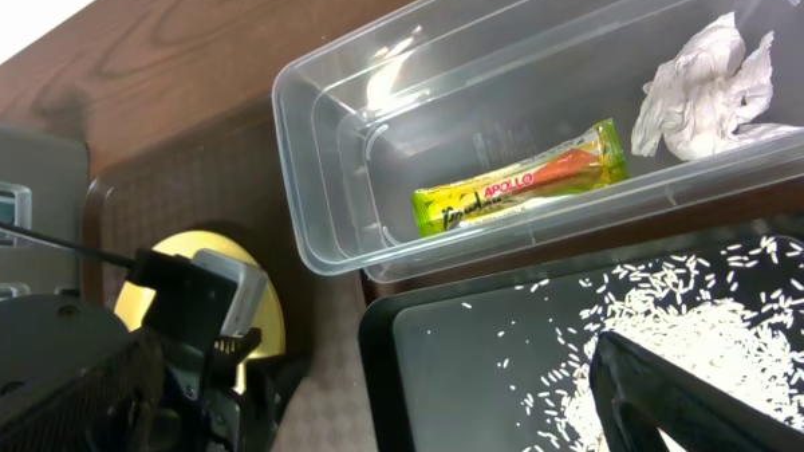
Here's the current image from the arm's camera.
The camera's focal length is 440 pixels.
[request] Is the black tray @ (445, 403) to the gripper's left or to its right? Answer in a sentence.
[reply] I'm going with right.
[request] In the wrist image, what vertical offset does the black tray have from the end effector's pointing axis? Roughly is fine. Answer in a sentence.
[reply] It's 7 inches down.
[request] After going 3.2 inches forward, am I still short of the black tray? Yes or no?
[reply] Yes.
